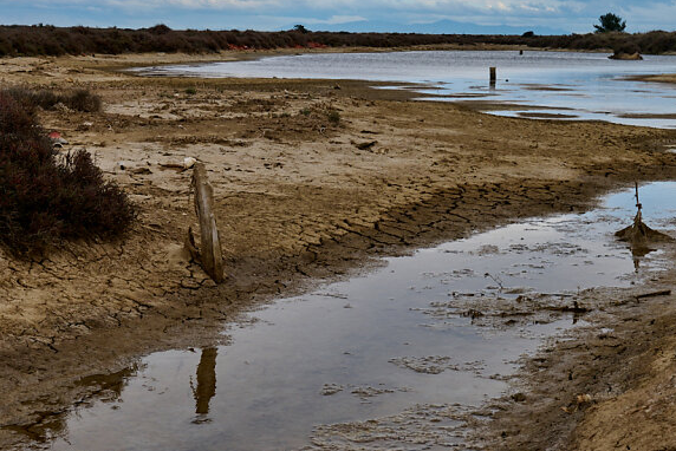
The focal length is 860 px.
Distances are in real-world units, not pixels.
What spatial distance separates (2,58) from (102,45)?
16590mm

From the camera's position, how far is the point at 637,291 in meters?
9.62

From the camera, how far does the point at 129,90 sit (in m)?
26.3

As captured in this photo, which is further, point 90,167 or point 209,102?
point 209,102

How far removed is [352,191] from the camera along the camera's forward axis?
554 inches

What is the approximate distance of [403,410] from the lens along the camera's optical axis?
21.9 feet

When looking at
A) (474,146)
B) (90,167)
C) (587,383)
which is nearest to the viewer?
(587,383)

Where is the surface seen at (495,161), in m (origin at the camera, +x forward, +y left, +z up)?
(17.56, -3.23, 1.32)

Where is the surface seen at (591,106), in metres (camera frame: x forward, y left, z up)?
(30.71, -9.12, 4.27)

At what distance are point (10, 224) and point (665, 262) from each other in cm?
775

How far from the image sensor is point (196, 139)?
52.7 feet

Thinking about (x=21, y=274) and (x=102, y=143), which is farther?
(x=102, y=143)

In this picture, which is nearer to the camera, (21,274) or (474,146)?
(21,274)

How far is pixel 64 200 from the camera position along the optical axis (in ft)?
32.4

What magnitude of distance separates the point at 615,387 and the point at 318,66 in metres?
53.2

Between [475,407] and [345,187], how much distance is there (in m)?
7.92

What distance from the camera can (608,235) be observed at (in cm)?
1248

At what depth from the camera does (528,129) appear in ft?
72.3

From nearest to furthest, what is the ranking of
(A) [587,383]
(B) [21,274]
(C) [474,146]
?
(A) [587,383], (B) [21,274], (C) [474,146]

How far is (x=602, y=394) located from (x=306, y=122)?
12922 millimetres

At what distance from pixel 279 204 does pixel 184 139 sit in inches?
152

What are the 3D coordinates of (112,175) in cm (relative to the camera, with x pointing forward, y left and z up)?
(1303, 326, 71)

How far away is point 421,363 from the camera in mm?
7758
